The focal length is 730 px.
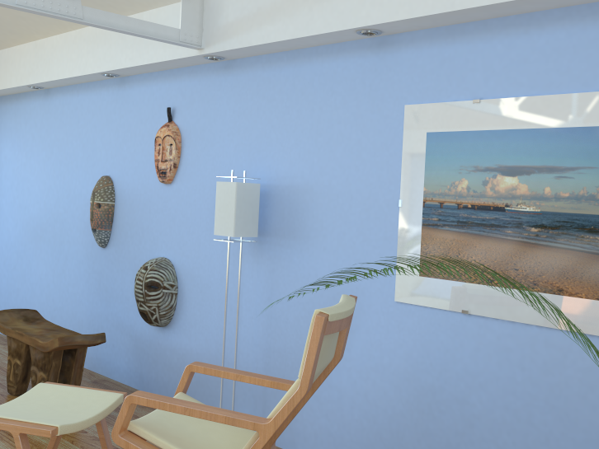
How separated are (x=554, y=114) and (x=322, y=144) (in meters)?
1.29

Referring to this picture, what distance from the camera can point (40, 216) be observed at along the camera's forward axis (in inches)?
243

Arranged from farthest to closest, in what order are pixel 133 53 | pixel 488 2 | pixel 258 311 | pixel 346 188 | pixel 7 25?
pixel 7 25 > pixel 133 53 > pixel 258 311 > pixel 346 188 > pixel 488 2

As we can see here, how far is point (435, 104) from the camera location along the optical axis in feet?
11.0

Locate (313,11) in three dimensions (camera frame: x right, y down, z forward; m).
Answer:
(0.07, -1.07, 3.64)

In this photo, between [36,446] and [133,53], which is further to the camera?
[133,53]

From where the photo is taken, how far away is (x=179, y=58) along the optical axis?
14.6ft

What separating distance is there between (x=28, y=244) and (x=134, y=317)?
177 cm

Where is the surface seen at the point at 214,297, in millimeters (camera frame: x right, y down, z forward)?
(-519, 449, 4487)

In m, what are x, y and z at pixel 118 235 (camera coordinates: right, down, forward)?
(-1.31, 0.08, 5.28)

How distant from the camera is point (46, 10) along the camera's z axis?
11.8ft

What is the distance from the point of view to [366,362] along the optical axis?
11.9 ft

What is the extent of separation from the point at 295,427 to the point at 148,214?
73.0 inches

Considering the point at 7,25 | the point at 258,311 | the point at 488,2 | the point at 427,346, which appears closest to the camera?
the point at 488,2

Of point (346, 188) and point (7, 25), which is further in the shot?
point (7, 25)

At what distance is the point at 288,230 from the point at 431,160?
1.00 meters

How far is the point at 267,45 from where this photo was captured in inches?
155

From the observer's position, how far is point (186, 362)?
15.4ft

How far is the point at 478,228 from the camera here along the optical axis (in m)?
3.19

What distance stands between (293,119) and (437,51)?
0.97 meters

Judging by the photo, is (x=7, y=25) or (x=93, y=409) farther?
(x=7, y=25)

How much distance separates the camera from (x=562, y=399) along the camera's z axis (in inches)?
116

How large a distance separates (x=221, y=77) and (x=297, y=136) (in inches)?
31.0
